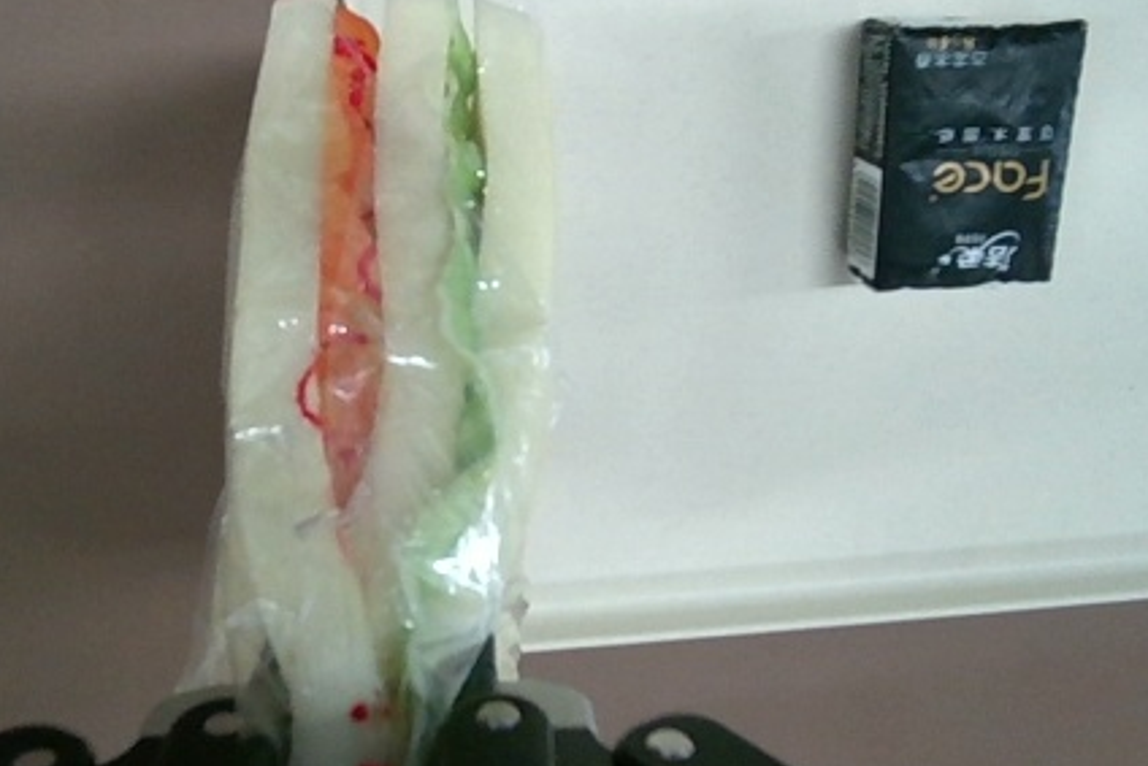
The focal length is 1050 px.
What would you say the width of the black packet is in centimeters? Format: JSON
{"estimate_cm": 5.7}
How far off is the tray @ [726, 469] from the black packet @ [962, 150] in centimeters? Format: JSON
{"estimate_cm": 12.4}
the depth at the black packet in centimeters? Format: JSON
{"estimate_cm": 28.6}
